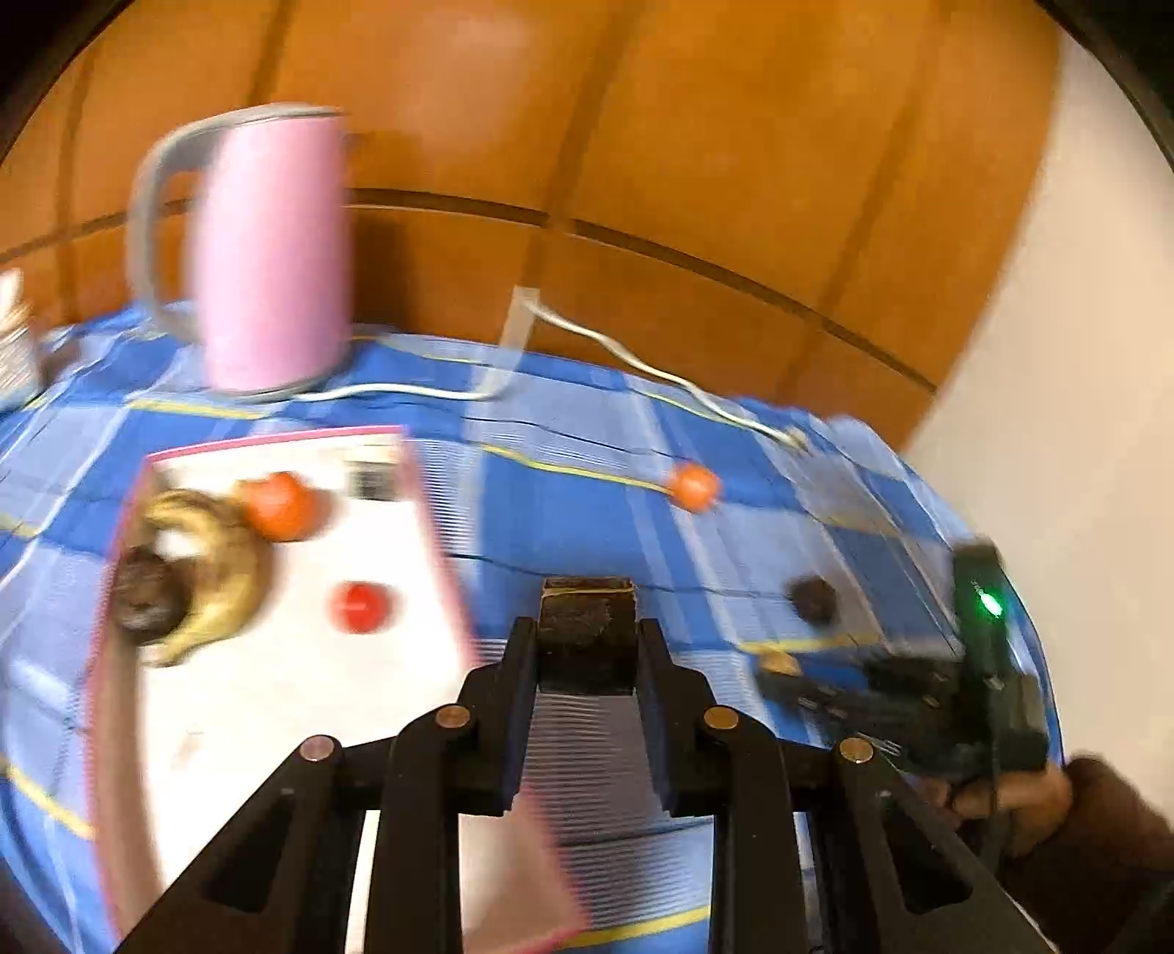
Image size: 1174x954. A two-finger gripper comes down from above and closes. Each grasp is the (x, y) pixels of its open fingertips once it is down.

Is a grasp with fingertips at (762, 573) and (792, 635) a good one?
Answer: No

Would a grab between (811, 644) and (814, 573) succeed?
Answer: Yes

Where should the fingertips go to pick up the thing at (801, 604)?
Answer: [[784, 576], [837, 633]]

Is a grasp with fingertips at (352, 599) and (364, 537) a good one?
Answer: No

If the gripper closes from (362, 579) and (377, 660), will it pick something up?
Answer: Yes

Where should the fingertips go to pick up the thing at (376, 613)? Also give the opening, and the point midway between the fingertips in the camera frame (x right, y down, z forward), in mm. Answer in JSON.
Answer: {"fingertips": [[317, 623], [404, 613]], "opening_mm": 46, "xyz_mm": [-110, 53, 199]}

